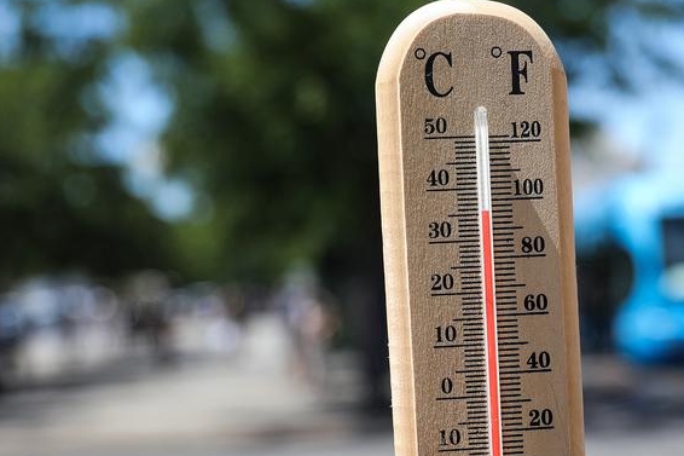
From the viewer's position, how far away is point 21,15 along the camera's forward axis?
17.9 m

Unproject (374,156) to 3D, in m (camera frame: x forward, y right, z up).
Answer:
(15.49, 0.39, 0.84)

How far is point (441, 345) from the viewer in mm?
1374

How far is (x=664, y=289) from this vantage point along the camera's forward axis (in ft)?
70.7

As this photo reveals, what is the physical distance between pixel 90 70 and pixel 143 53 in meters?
2.20

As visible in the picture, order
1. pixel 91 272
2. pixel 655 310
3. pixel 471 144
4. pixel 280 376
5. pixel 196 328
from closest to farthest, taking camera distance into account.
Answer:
pixel 471 144
pixel 655 310
pixel 280 376
pixel 91 272
pixel 196 328

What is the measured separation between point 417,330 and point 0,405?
23.7 metres

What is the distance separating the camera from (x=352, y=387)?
917 inches

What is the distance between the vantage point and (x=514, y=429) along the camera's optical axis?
1385mm

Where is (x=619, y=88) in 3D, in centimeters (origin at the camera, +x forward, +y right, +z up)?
(1660, 357, 180)

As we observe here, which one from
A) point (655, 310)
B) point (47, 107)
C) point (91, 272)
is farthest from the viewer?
point (91, 272)

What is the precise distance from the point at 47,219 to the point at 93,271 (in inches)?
636

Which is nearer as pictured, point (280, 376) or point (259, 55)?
point (259, 55)

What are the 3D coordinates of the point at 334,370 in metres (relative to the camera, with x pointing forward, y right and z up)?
(28.10, -0.16, -3.08)

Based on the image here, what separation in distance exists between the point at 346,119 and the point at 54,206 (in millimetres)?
24705

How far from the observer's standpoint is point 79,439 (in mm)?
16042

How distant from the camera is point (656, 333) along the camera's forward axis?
21.9 metres

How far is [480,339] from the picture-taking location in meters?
1.37

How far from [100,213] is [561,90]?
4268cm

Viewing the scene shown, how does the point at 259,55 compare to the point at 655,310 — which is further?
the point at 655,310

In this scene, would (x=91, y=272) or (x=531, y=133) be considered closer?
(x=531, y=133)

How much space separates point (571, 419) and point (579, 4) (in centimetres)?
1489

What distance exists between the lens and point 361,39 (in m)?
14.8
